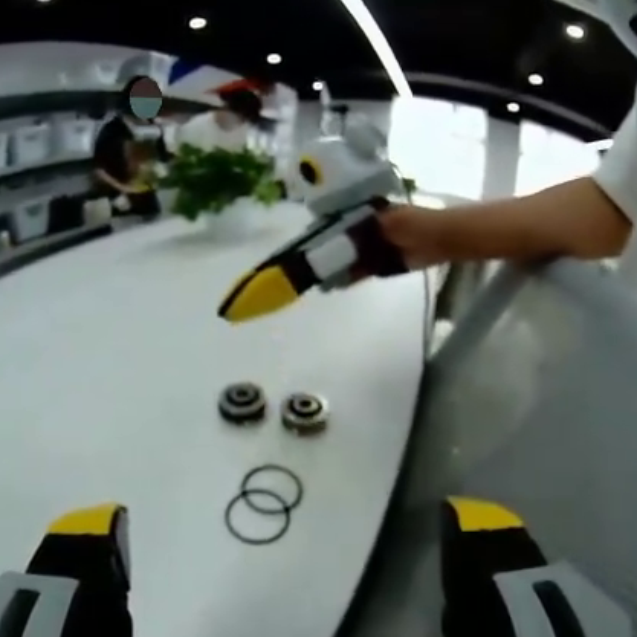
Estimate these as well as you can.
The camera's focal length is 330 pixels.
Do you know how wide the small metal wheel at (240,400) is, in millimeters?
41
